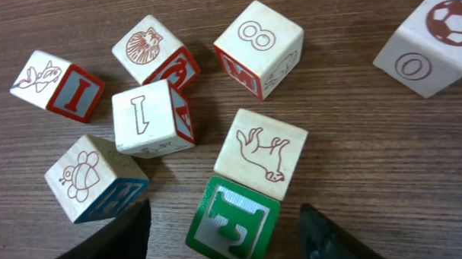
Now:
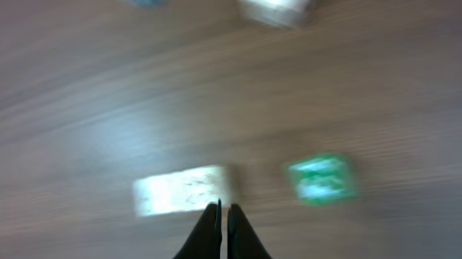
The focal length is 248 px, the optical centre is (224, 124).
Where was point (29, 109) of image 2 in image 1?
out of view
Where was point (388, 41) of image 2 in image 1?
out of view
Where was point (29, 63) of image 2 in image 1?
out of view
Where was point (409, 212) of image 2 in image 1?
out of view
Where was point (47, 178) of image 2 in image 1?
out of view
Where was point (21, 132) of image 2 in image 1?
out of view
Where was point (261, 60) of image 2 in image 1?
out of view
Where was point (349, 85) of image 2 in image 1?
out of view
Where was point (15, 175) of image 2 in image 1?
out of view
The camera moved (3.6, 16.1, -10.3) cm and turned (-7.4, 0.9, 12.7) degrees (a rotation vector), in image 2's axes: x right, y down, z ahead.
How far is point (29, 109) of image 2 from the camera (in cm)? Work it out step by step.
Match in image 1: out of view, so can't triangulate
Estimated depth ≈ 26.6 cm
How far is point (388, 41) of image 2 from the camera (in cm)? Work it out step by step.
Match in image 1: out of view, so can't triangulate
Estimated depth ≈ 18.9 cm
